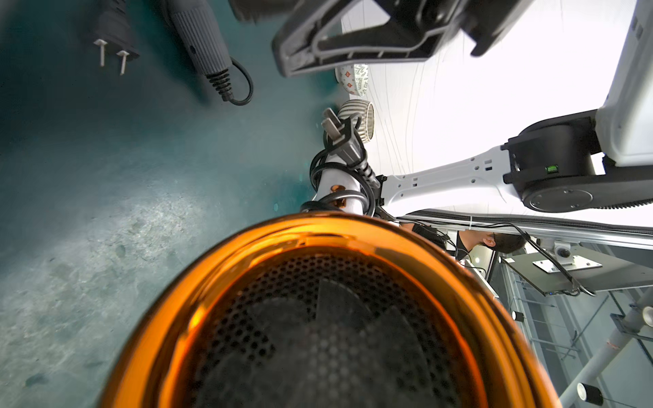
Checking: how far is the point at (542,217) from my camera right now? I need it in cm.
~66.6 centimeters
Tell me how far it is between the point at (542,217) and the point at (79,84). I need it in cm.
~96.2 centimeters
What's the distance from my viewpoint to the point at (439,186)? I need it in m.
~0.377 meters
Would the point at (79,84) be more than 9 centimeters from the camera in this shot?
yes
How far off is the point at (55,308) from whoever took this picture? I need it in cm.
~14.8 centimeters
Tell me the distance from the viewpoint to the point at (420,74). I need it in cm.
~59.0 centimeters
